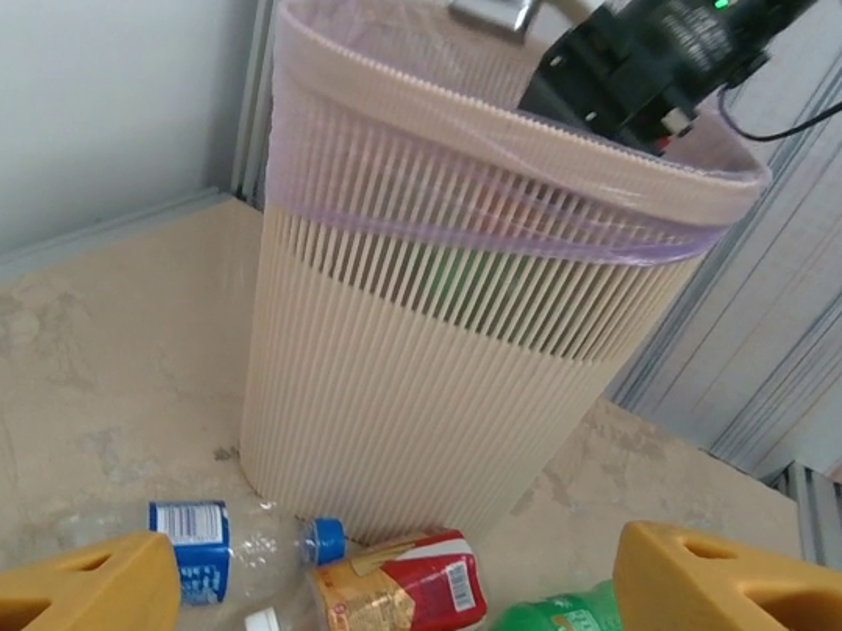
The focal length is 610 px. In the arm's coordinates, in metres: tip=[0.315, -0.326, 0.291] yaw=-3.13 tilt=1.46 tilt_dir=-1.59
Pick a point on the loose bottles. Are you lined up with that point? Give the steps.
Loose bottles: at (392, 592)
Spot straight below the gripper: below the picture
Gap right in the picture ~ 0.056 m
Gap up in the picture ~ 0.137 m
Picture right, in the arm's axes = (cos(yaw), sin(yaw)) = (cos(-3.13), sin(-3.13)) = (-1.000, -0.012)
Picture up, in the arm's axes = (-sin(yaw), cos(yaw)) = (0.012, -1.000)
Move = gap right * picture right + gap up * picture up = 0.056 * (-1.000, -0.012) + 0.137 * (0.012, -1.000) = (-0.054, -0.138) m
Goal = tip + move = (0.315, -0.326) + (-0.054, -0.138) = (0.261, -0.464) m
Distance to move = sqrt((-0.054)**2 + (-0.138)**2) = 0.148 m
Lined up (within 0.02 m)? 0.148 >= 0.02, so no
